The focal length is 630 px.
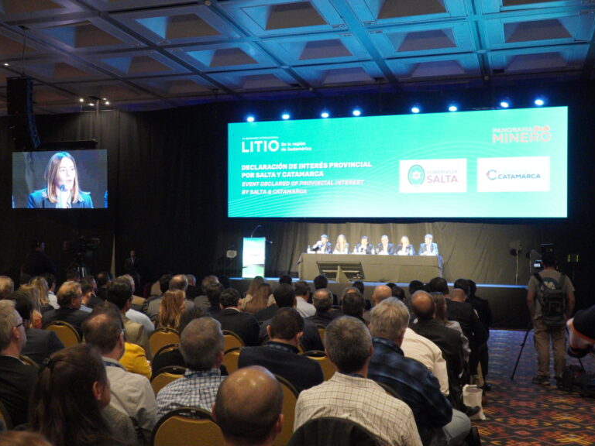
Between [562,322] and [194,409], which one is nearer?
[194,409]

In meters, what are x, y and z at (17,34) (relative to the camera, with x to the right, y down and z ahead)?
(-4.00, -2.70, 8.86)

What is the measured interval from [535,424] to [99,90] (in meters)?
9.89

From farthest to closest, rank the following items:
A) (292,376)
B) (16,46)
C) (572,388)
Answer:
(16,46) → (572,388) → (292,376)

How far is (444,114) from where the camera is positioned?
11.2 meters

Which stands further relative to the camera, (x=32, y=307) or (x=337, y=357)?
(x=32, y=307)

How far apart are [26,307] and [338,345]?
2.48 m

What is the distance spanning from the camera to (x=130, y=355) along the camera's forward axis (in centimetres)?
362

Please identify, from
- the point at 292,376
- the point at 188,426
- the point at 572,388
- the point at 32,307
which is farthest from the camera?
the point at 572,388

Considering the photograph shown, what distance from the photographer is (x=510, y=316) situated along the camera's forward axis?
1076cm

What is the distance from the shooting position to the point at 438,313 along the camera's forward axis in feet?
15.4

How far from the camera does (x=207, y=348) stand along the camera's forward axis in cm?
270

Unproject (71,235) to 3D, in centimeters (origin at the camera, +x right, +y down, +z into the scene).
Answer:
(-505, 27, 1389)

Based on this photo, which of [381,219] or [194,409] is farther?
[381,219]

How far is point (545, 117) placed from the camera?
34.7 feet

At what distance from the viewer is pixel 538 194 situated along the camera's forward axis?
10.6 meters

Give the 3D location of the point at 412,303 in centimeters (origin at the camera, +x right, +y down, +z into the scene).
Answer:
(80, 56, 443)

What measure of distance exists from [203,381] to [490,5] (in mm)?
6693

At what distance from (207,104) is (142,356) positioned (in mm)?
9916

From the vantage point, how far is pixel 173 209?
13.2 meters

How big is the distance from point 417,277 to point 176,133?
5.96 meters

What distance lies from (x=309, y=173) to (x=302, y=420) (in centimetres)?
960

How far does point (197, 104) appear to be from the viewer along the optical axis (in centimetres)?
1309
